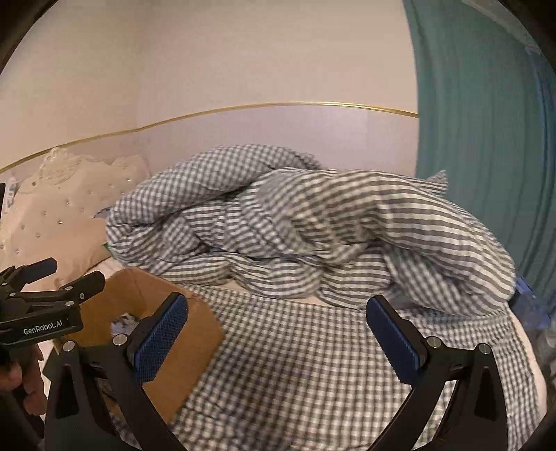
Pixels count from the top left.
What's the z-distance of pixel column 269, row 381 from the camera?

Approximately 34.0 centimetres.

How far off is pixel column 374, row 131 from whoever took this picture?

About 108.5 centimetres.

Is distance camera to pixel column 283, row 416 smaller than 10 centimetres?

No.

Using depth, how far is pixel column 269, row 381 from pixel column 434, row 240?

Straight line: 40.2 centimetres.

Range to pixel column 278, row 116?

Pixel column 278, row 116 sits about 117.5 centimetres away.

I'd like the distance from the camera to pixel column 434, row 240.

Somewhere near 30.5 centimetres.

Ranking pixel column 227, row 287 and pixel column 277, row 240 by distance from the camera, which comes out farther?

Pixel column 227, row 287 is further away.

